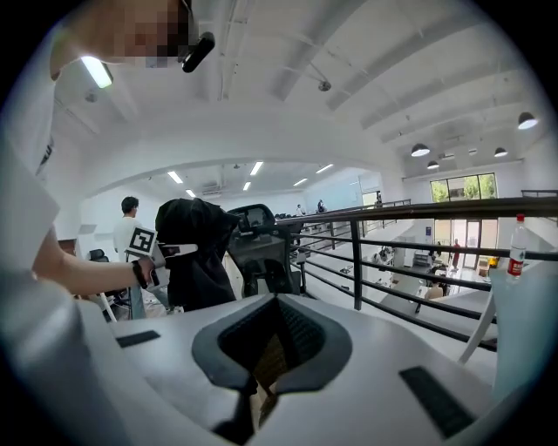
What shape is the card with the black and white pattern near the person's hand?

Square

From the camera, how far is the point at [283, 196]? (Unit: cm) Roughly is fine. Say it as you would aloud.

six hundred thirty-four centimetres

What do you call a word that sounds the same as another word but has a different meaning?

It is called a homophone.

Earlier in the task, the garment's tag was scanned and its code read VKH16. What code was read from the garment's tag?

The code read from the garment's tag was VKH16.

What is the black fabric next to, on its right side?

A black chair

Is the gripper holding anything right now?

No, the gripper's jaws are open and not holding anything.

